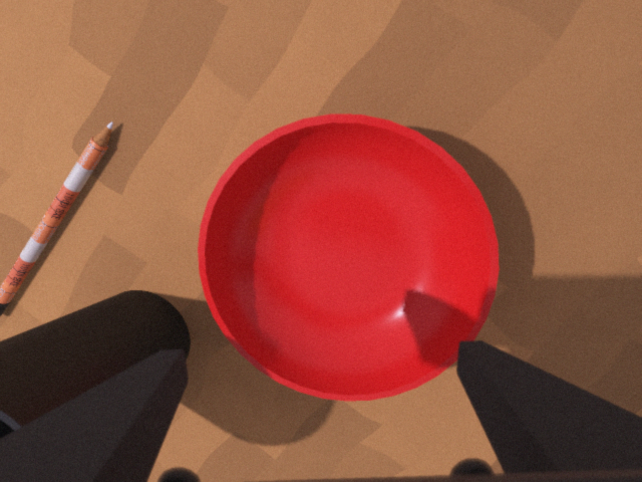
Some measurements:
Is the cup at (82, 352) less than 6 centimeters away from where the picture was taken?
(1) Yes (2) No
2

distance camera the pen at (54, 215)
(1) 19.1 centimeters (2) 29.3 centimeters (3) 45.0 centimeters
1

Tell which is farther away: the bowl at (348, 257) or the spot at (389, 455).
(1) the bowl at (348, 257) (2) the spot at (389, 455)
2

What distance is the spot at (552, 93) from the camera at?
(1) 15.2 centimeters (2) 7.2 centimeters
1

Of the spot at (419, 197) and the spot at (124, 170), which has the smaller depth?
(1) the spot at (419, 197) (2) the spot at (124, 170)
1

Find the distance between the spot at (402, 360) and the camera.
(1) 23.9 centimeters (2) 33.8 centimeters (3) 16.9 centimeters (4) 47.9 centimeters
3

Give me the depth of the spot at (204, 29).
(1) 34.4 centimeters (2) 16.5 centimeters (3) 149.9 centimeters (4) 71.8 centimeters
2

